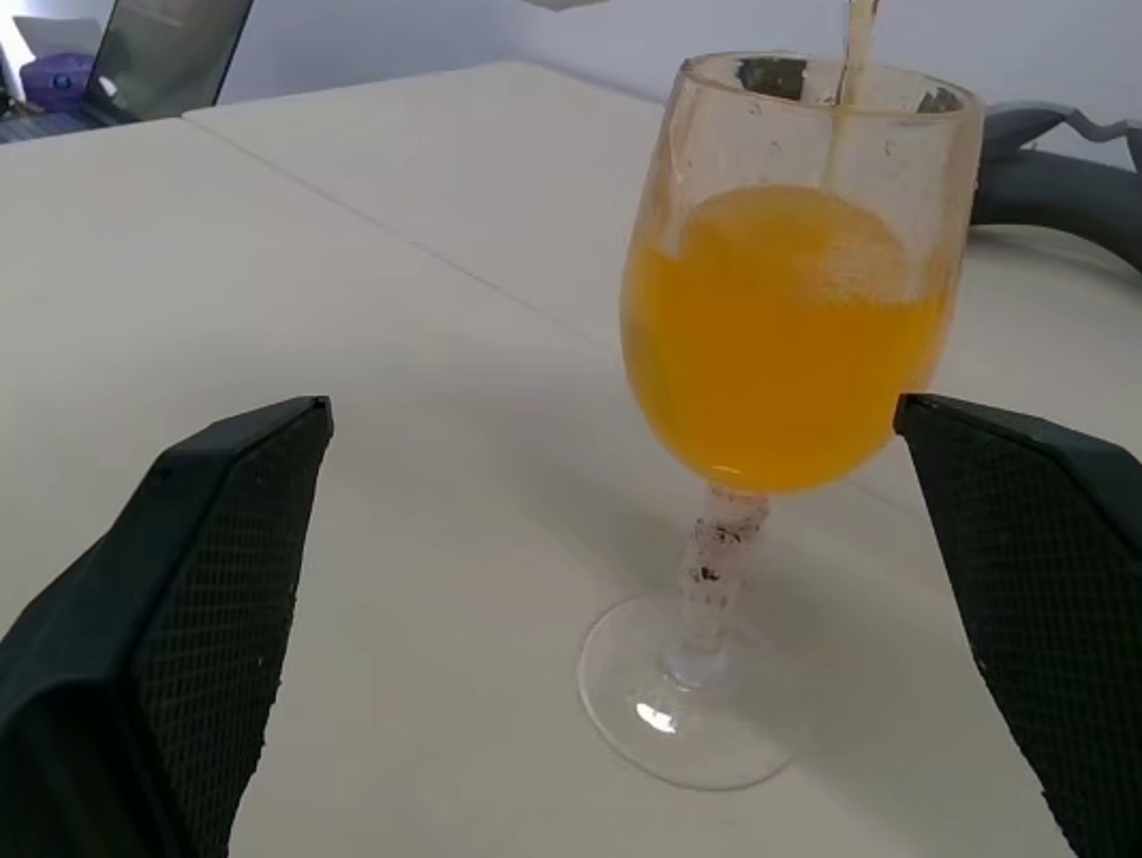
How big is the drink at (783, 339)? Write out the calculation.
Real size: about 6.2 cm
Edges: (622, 311), (925, 365)
Apparent size = sqrt((925 - 622)^2 + (365 - 311)^2) = 308 px
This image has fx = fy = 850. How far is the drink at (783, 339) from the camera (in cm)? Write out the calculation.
Distance = focal length * real size / apparent size = 850 * 6.2 / 308 = 17.1 cm
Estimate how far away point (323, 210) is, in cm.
54.1
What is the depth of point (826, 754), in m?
0.23
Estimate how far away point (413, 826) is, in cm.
20.7
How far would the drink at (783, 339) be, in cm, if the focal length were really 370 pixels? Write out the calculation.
Distance = focal length * real size / apparent size = 370 * 6.2 / 308 = 7.4 cm
